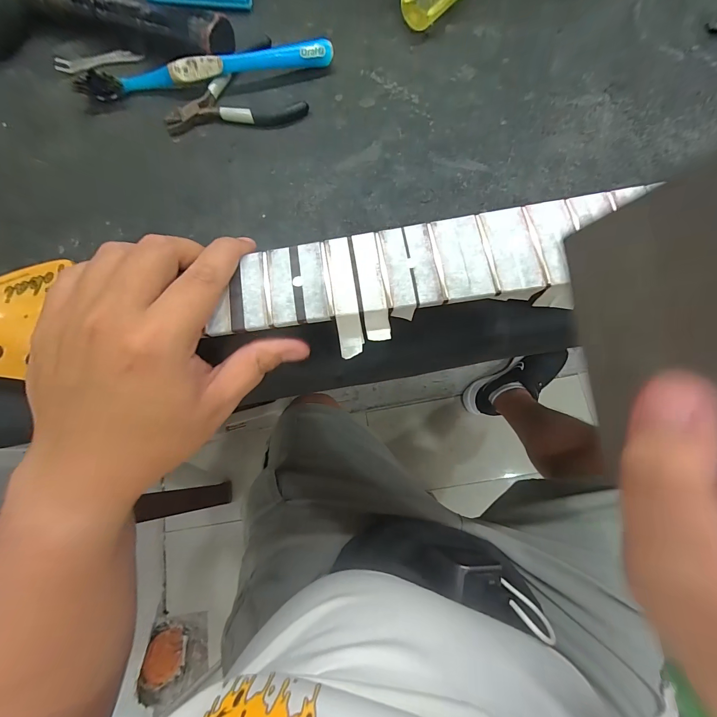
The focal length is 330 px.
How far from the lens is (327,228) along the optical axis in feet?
0.719

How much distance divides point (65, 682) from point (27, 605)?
0.186 feet

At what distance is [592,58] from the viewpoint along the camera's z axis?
24.1cm

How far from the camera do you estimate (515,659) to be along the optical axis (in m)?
0.229

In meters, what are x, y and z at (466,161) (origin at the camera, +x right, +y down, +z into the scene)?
(0.074, -0.134, 0.226)

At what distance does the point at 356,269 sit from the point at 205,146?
0.167 meters

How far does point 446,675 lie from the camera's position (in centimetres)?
21.0

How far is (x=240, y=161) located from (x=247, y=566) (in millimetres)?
411

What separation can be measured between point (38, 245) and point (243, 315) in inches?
6.88

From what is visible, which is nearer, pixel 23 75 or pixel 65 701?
pixel 65 701

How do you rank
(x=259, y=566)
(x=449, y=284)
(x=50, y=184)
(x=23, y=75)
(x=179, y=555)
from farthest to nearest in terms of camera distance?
(x=179, y=555)
(x=259, y=566)
(x=23, y=75)
(x=50, y=184)
(x=449, y=284)

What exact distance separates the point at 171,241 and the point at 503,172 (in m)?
0.210

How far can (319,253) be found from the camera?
181mm

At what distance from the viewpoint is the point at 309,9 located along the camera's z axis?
0.267 meters

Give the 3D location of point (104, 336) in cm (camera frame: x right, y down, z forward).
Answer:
(-10.9, -0.9, 14.2)

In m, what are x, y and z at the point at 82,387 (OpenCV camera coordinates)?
(-0.122, 0.013, 0.147)

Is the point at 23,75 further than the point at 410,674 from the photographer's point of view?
Yes

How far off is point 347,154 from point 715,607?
0.909 feet

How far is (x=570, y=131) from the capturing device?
228mm

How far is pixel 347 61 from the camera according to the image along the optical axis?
0.827 feet

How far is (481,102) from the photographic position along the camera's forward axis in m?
0.237

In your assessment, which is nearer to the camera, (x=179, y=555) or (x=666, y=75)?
(x=666, y=75)

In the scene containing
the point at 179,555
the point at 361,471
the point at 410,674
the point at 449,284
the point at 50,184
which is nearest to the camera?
the point at 449,284
